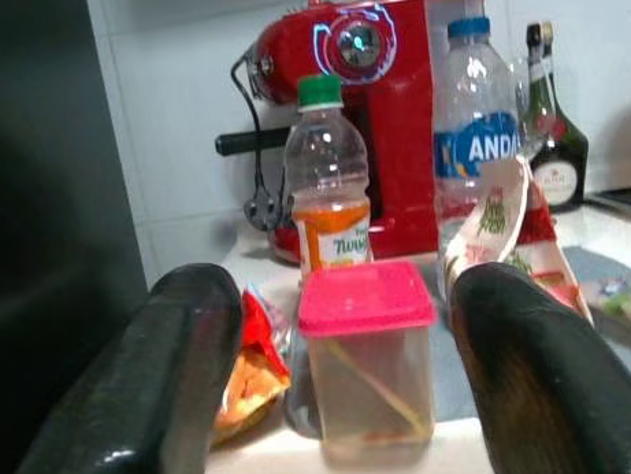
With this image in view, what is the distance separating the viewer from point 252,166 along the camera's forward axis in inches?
32.83

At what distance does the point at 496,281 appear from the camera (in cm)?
9.2

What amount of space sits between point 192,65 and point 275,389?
0.648 m

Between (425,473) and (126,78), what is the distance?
72.0cm

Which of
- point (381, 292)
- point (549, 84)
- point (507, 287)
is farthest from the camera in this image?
point (549, 84)

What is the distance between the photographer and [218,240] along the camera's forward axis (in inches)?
33.65

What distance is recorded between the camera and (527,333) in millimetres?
74

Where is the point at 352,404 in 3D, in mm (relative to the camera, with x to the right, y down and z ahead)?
(18, 80, 269)

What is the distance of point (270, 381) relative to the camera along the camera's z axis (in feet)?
0.918

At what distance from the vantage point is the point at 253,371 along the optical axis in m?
0.283

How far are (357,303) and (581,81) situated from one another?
2.275 ft

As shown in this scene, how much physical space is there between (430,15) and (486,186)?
28.2cm

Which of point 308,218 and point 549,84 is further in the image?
point 549,84

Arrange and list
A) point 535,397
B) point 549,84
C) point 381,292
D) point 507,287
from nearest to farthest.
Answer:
point 535,397, point 507,287, point 381,292, point 549,84

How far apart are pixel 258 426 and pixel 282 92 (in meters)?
0.405

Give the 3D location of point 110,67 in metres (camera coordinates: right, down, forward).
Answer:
(-0.303, -0.250, 0.813)

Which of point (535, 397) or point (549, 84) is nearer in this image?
point (535, 397)

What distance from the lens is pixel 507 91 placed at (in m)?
0.395

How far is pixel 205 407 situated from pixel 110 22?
0.851m

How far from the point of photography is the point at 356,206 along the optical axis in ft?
1.236

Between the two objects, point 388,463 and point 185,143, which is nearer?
point 388,463

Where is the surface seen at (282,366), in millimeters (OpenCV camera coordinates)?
(-16, 65, 280)

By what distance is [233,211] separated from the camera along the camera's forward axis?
84.6cm
